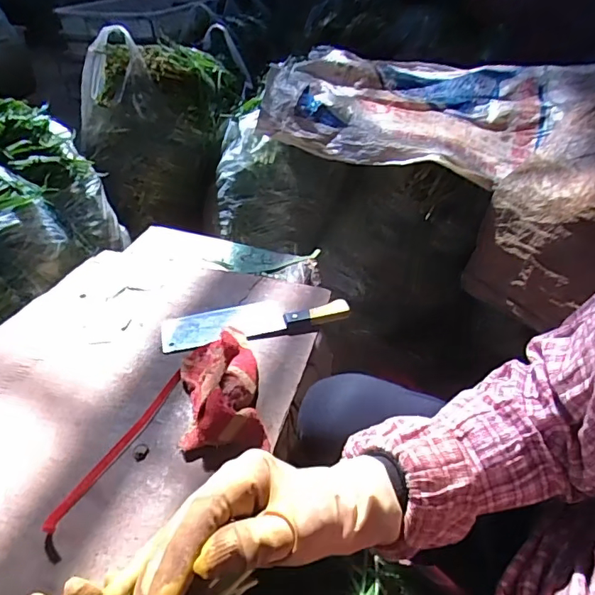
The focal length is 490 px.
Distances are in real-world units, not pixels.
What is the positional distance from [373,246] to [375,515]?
0.73 meters

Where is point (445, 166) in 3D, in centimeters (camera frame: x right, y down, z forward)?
(27.3, -24.1, 89.8)

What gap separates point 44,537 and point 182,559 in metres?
0.31

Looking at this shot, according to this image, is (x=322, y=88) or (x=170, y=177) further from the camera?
(x=170, y=177)

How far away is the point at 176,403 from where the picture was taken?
60.4 cm

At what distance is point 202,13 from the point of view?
1.86 m

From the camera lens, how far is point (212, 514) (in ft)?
0.88

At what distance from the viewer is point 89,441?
22.14 inches

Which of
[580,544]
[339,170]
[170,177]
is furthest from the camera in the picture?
[170,177]

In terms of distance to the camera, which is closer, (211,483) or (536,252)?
(211,483)

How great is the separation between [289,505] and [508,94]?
1.08 metres

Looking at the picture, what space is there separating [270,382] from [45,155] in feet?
2.28

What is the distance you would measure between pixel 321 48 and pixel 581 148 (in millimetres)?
681

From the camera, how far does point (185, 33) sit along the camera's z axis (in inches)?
78.16

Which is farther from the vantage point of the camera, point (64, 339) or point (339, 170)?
point (339, 170)

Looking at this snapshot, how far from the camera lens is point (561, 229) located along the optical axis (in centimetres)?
82.2

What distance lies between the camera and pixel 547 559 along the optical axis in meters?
0.40

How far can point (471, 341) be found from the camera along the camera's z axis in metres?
1.06

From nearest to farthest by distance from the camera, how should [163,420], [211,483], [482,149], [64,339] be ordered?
1. [211,483]
2. [163,420]
3. [64,339]
4. [482,149]

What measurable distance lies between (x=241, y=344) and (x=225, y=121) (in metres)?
0.80

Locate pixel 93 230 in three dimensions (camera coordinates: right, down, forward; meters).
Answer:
(-0.430, -0.141, 1.027)

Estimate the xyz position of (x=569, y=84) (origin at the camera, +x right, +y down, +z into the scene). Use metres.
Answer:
(0.593, -0.466, 1.064)

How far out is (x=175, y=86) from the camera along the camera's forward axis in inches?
46.85
